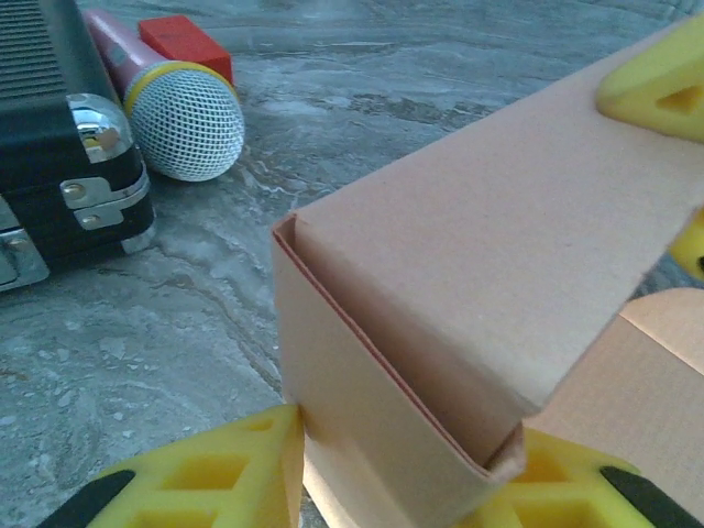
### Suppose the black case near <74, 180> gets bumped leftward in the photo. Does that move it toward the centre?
No.

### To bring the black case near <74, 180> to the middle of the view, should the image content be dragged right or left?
Right.

